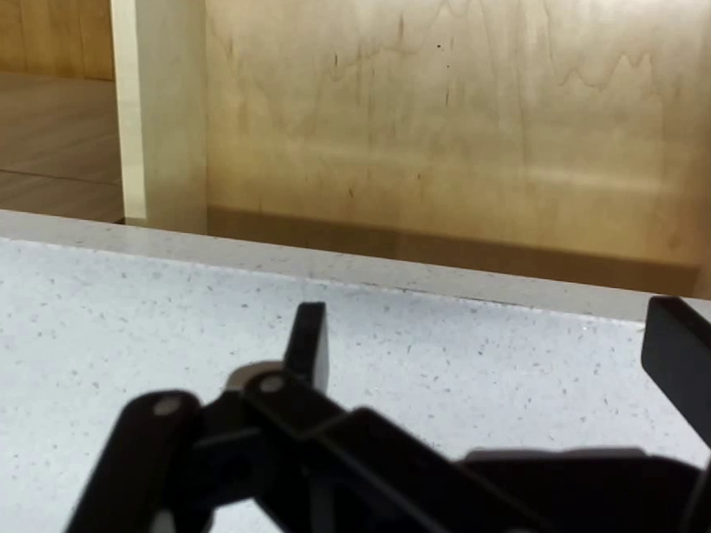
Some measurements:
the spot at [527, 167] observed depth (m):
0.39
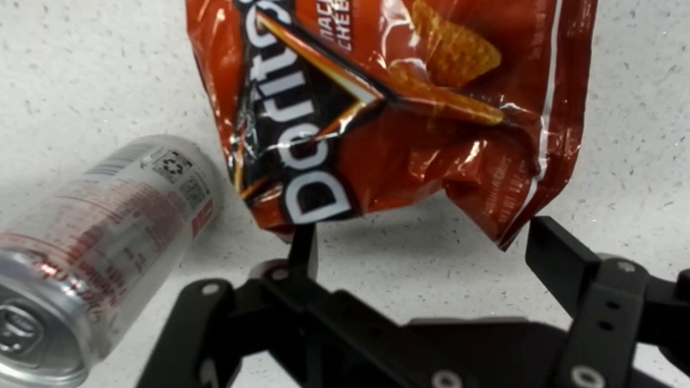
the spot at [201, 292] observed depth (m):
0.11
